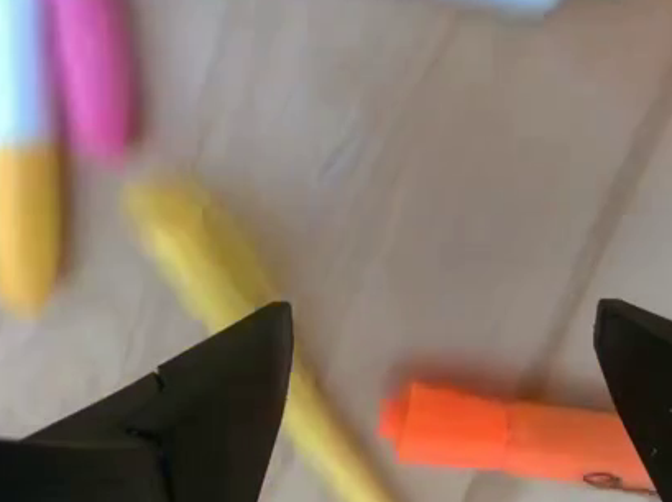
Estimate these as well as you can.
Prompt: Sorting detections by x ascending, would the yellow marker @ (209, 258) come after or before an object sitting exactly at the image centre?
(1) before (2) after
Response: (1) before

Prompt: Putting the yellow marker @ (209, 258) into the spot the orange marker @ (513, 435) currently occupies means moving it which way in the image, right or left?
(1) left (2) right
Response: (2) right

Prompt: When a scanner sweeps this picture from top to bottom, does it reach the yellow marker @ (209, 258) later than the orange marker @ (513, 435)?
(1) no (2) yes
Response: (1) no

